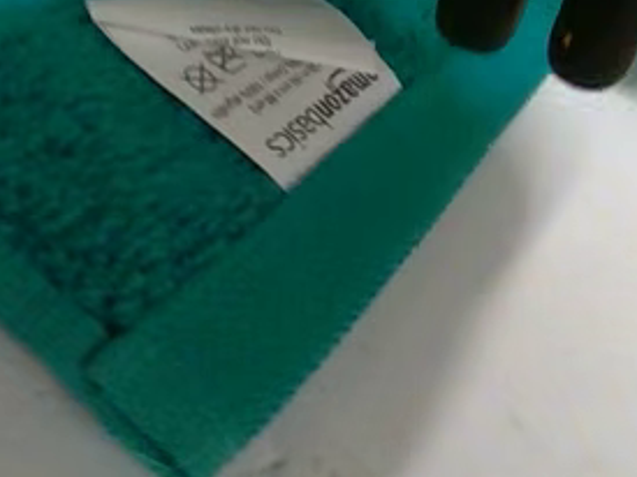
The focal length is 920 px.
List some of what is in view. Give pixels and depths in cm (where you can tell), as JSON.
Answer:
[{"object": "cloth", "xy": [26, 174], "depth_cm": 12.2}, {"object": "white label", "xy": [251, 77]}]

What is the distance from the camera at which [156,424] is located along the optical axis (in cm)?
11.0

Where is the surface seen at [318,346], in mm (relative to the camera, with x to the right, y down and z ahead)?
(0, 15, 128)

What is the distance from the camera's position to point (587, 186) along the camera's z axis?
0.189 metres

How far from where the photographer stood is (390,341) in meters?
0.136

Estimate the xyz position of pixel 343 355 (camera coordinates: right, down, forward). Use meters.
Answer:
(0.003, 0.016, 0.130)

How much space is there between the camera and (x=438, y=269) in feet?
0.495

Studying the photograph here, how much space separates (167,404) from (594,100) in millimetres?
142

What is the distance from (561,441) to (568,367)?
15mm

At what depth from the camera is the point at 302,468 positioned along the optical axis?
4.56 inches

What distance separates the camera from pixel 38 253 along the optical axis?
0.117m

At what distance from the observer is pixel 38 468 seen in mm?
100

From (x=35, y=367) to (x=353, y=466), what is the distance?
1.65 inches

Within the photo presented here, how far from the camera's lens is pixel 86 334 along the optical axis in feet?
0.372
